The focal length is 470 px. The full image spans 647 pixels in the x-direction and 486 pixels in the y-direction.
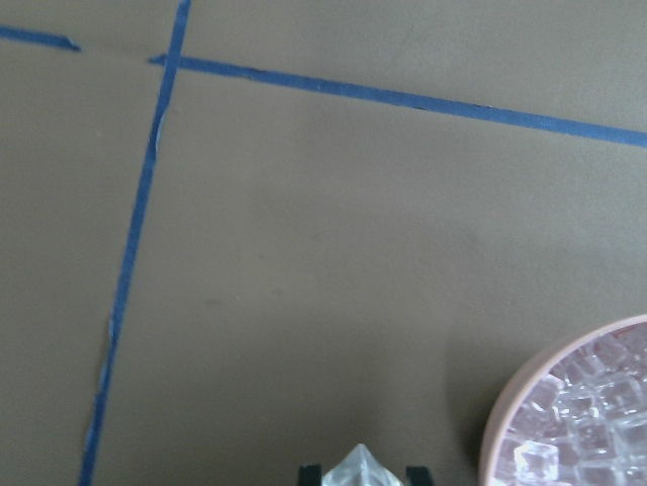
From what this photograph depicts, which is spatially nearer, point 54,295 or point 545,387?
point 545,387

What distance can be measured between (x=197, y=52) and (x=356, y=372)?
0.878 feet

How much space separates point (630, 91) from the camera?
1.086ft

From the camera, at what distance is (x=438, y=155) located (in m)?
0.340

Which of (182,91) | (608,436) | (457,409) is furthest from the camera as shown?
(182,91)

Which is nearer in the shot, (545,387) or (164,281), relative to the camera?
(545,387)

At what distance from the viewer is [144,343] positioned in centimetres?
35.0

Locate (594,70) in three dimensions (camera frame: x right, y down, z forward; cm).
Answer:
(19.3, -12.2, 33.3)

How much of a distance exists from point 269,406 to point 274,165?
0.177 m

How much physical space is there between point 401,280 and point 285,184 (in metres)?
0.111

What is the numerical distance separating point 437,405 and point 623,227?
0.181m

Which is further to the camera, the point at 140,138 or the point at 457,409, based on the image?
the point at 140,138

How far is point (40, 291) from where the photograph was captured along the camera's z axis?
358mm

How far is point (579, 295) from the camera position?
328mm

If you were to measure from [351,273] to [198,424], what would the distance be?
0.158 metres

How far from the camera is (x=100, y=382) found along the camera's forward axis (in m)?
0.351

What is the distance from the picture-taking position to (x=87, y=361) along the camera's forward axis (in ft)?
1.157

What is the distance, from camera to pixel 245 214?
349 mm

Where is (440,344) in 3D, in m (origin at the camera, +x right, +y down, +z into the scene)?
(0.082, 0.074, 0.334)

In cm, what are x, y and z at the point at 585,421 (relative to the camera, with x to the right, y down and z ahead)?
(15.1, 10.4, 26.9)

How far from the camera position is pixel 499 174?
0.336m

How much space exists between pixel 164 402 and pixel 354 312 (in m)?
0.156

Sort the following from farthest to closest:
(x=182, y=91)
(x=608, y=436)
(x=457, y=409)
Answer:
(x=182, y=91)
(x=457, y=409)
(x=608, y=436)
